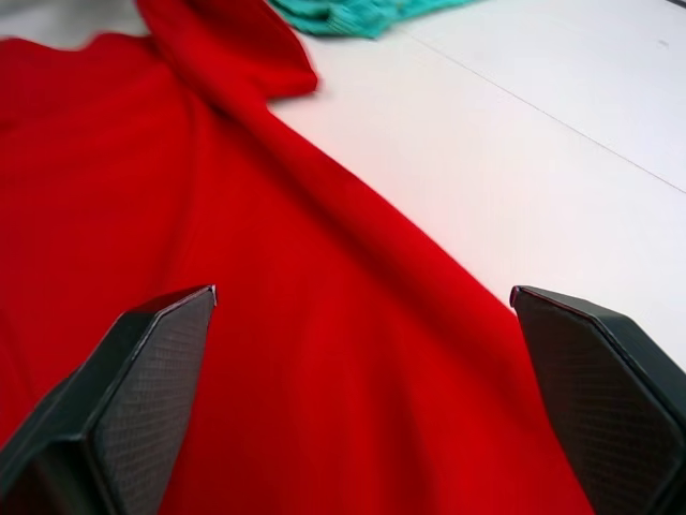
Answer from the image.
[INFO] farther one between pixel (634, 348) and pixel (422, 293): Pixel (422, 293)
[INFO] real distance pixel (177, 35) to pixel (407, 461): 29.4 cm
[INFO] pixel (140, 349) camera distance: 6.6 cm
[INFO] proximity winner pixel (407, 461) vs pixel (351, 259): Pixel (407, 461)
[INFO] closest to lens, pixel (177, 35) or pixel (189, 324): Pixel (189, 324)
